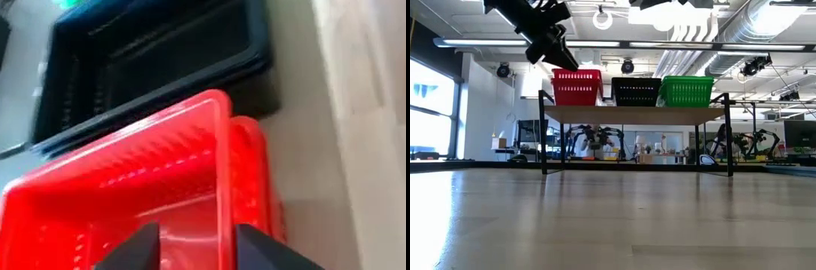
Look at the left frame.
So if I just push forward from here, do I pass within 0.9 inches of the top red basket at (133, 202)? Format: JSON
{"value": false}
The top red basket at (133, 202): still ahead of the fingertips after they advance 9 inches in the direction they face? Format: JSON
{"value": false}
